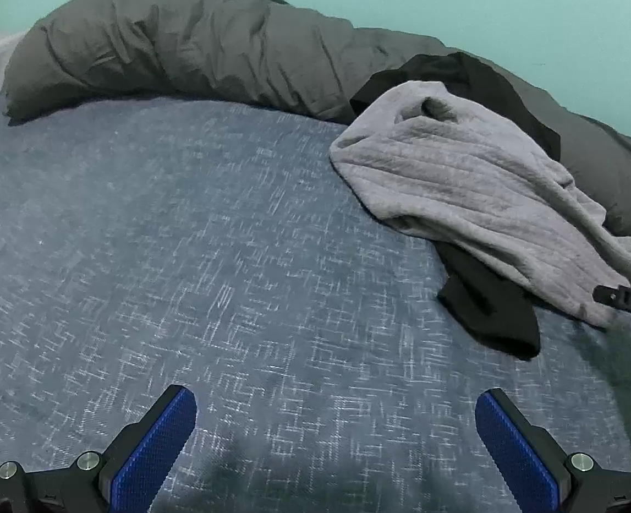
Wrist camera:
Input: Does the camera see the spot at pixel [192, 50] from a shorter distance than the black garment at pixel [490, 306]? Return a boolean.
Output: False
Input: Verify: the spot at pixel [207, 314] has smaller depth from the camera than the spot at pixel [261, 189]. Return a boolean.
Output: True
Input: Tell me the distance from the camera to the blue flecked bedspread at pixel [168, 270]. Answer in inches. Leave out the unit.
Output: 10
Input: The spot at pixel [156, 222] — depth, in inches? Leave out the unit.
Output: 11
